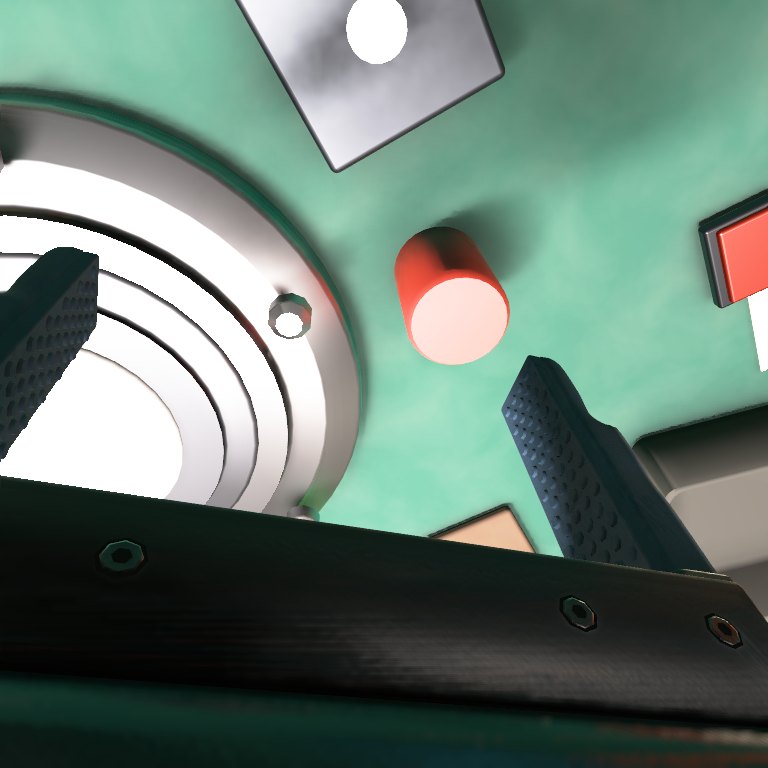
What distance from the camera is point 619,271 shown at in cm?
30.6

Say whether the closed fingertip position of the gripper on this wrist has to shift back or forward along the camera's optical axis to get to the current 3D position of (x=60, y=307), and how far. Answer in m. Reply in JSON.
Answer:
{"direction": "back", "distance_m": 0.037}

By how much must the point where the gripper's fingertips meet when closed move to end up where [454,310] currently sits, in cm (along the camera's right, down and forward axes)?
(4.6, -2.0, 9.3)

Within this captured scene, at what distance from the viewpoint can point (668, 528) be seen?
0.354 feet

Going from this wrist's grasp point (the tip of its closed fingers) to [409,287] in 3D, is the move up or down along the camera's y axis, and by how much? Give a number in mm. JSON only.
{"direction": "up", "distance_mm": 31}

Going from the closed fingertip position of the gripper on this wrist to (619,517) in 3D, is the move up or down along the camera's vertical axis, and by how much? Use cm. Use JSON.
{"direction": "down", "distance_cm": 3.7}

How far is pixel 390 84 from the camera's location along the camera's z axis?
224mm

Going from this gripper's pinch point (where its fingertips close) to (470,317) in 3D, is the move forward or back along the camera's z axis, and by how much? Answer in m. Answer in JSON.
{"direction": "forward", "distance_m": 0.096}

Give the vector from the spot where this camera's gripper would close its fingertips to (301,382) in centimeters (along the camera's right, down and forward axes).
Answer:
(-2.7, 1.1, 14.4)

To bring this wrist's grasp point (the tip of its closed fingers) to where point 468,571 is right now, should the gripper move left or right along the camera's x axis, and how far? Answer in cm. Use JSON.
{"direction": "right", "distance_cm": 2.6}

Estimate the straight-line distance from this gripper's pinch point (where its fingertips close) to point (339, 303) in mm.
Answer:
142

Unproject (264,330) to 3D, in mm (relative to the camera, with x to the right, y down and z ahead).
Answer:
(-58, -26, 277)

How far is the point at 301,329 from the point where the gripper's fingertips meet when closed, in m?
0.107

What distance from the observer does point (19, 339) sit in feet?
0.325

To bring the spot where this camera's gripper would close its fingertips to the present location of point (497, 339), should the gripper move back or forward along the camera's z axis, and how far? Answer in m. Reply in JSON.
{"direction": "forward", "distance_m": 0.103}

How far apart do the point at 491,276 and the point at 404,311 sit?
0.040 meters

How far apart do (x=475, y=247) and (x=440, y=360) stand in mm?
61

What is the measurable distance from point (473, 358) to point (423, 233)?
0.230 ft

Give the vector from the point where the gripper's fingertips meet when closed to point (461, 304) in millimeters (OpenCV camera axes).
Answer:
(49, -22, 92)

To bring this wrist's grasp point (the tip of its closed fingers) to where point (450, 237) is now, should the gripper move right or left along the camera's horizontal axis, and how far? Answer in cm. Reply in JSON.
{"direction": "right", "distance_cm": 4.8}
